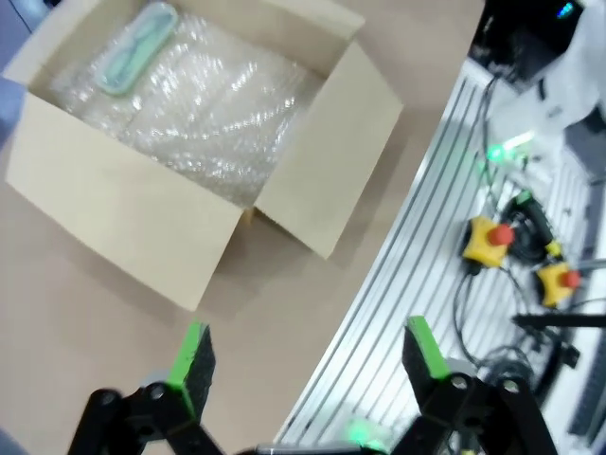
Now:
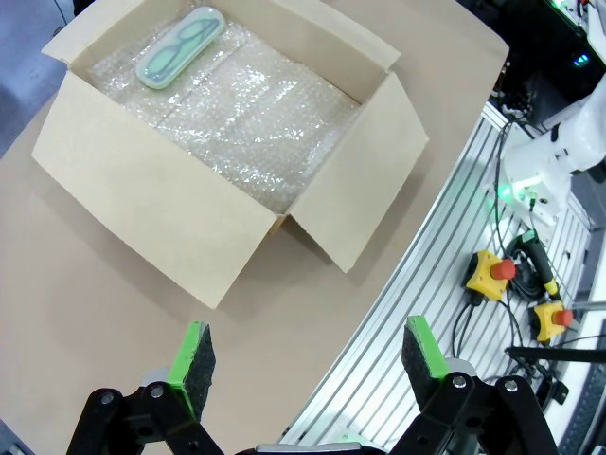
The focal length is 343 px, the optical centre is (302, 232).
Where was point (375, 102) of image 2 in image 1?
[337, 77]
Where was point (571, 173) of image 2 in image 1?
[563, 127]
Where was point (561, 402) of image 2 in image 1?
[572, 366]
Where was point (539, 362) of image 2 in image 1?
[547, 328]
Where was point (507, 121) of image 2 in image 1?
[490, 80]
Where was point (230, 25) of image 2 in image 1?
[184, 16]
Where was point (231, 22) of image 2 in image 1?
[185, 13]
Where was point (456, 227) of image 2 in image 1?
[447, 194]
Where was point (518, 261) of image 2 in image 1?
[515, 223]
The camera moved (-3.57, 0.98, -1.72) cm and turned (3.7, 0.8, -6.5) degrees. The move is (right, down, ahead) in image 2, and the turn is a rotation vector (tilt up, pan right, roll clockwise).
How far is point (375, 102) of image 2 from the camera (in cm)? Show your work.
Same point in image 1: (337, 77)
Lens distortion: too large to triangulate
Estimated depth: about 39.5 cm
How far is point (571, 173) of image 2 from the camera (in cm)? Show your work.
Same point in image 1: (563, 127)
Lens distortion: too large to triangulate
Estimated depth: about 58.7 cm
